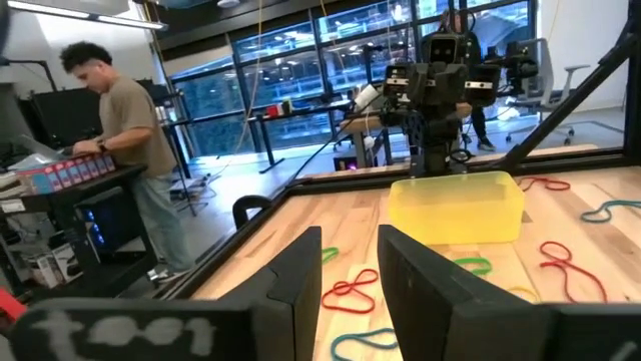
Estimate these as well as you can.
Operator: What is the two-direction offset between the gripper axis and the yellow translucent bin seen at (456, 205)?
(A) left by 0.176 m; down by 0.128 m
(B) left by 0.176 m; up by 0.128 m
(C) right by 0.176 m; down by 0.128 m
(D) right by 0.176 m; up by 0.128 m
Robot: (C) right by 0.176 m; down by 0.128 m
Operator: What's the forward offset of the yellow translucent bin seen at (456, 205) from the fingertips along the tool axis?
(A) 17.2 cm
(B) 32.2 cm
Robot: (B) 32.2 cm
